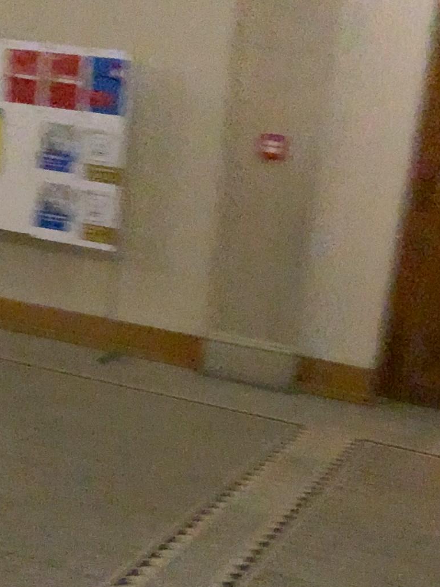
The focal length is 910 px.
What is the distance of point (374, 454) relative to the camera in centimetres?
468

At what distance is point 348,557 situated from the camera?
3393 mm

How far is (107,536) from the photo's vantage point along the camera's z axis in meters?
3.34

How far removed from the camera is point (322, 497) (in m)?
3.98

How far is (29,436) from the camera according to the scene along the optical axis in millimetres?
4322
